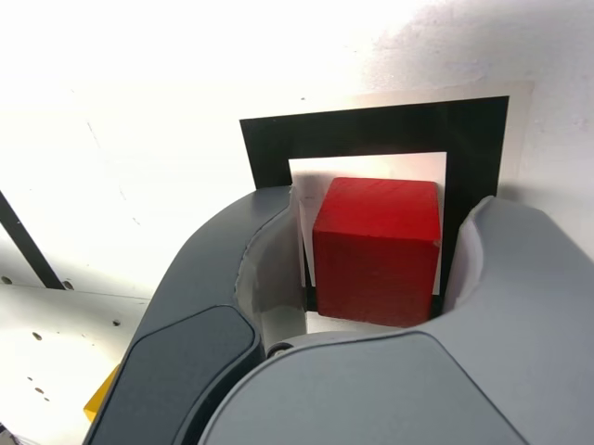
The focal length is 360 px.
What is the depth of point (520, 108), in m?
0.118
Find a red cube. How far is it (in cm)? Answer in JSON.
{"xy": [376, 249], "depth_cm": 11.5}
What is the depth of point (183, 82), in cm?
14.7
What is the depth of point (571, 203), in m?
0.129
